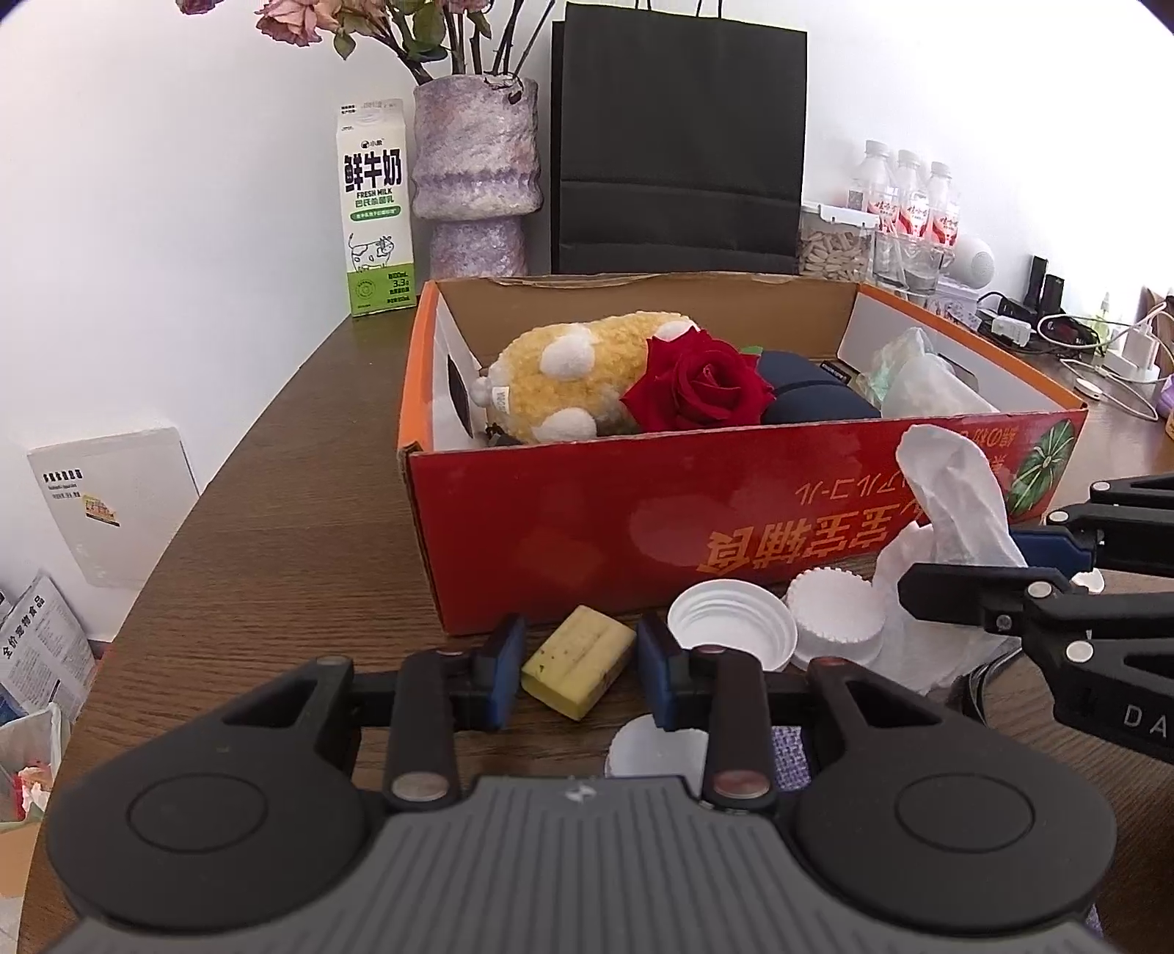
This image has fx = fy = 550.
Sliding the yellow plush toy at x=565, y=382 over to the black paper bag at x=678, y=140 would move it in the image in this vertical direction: up.
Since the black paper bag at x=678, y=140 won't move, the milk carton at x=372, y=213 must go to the right in the image to meet it.
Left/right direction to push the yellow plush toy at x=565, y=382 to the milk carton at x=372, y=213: left.
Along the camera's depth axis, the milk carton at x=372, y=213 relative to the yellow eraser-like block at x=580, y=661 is farther.
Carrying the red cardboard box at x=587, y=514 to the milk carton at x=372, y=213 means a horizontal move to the left in the frame.
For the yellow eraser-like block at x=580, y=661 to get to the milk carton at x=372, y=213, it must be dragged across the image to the left.
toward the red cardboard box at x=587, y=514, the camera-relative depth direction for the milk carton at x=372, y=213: closer
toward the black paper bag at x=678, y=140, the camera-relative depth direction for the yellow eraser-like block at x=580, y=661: farther
